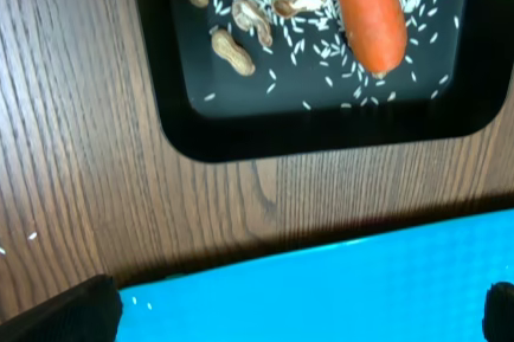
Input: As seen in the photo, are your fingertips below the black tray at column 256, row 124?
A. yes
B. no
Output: A
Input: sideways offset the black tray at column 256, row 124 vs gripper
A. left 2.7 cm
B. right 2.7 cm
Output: A
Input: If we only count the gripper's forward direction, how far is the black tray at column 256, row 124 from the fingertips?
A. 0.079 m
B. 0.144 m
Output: B
